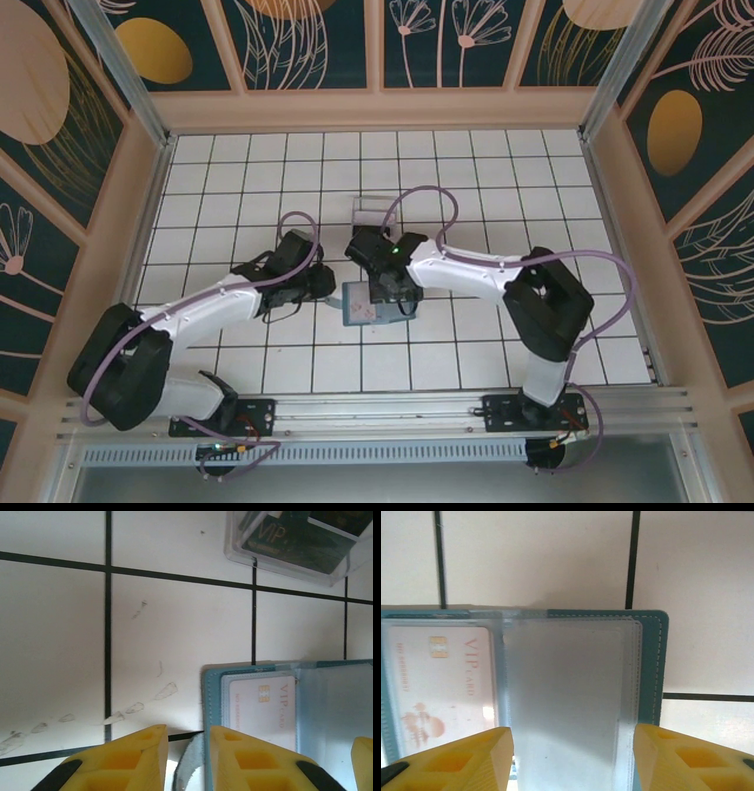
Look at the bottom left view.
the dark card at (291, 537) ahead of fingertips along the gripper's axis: 0.094 m
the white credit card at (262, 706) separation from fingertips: 0.084 m
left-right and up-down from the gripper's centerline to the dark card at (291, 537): Right 0.065 m and up 0.073 m
